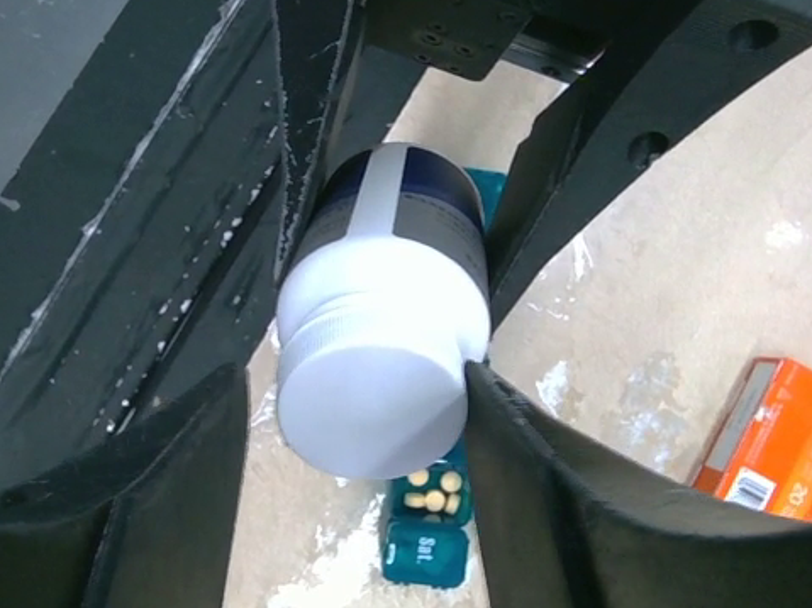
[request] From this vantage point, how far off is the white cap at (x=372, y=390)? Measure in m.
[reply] 0.132 m
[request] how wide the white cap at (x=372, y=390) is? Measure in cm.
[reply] 3.6 cm
